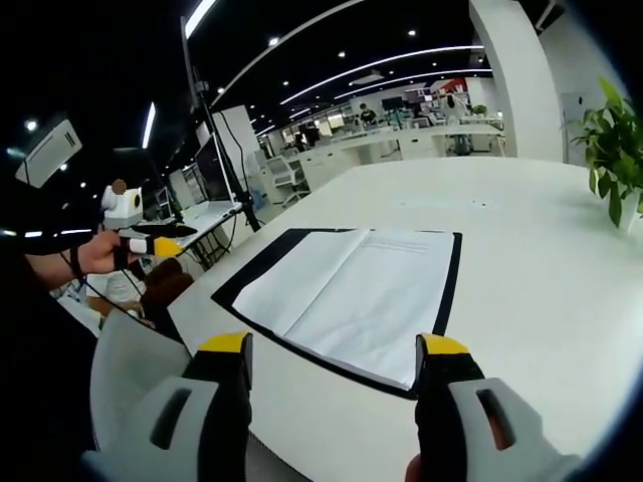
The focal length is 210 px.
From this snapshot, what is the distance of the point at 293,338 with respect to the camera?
272mm

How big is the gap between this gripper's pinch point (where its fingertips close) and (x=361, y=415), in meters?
0.123

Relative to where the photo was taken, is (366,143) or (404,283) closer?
(404,283)

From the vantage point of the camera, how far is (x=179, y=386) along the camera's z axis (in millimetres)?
50

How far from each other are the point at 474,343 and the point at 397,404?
111 millimetres

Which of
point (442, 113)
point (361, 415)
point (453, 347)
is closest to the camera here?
point (453, 347)

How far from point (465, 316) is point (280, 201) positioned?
3.691 meters

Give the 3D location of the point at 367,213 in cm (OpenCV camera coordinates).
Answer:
(10.3, -8.9, 57.2)

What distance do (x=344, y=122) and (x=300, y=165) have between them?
3150mm

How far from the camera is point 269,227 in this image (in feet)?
2.427

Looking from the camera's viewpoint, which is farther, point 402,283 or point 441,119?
point 441,119

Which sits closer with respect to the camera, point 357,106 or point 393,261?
point 393,261

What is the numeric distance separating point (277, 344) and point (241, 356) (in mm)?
229

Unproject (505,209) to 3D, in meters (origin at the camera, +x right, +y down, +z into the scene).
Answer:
(0.418, -0.087, 0.371)

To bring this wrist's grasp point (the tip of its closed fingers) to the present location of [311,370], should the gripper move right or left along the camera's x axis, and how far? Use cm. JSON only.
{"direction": "left", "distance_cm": 2.6}

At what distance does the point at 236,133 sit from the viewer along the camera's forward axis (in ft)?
12.853

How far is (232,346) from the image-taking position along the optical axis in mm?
85

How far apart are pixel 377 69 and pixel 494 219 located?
6.543 m

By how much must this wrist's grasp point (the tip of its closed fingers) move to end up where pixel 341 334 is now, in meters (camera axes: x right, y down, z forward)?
(0.011, 0.052, 0.130)

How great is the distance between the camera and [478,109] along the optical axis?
11.252 feet

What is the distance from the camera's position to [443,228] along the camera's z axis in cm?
39.6

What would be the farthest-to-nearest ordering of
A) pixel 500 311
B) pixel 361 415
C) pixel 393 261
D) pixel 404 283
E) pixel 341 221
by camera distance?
pixel 341 221
pixel 393 261
pixel 404 283
pixel 500 311
pixel 361 415

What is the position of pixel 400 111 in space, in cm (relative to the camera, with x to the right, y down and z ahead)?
(191.3, -363.2, 470.1)

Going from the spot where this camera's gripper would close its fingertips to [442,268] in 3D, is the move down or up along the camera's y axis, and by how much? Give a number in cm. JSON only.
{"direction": "up", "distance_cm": 2.6}

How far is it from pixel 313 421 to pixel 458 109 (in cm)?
472.1

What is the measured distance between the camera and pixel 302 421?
0.173m

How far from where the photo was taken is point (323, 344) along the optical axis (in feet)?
0.817
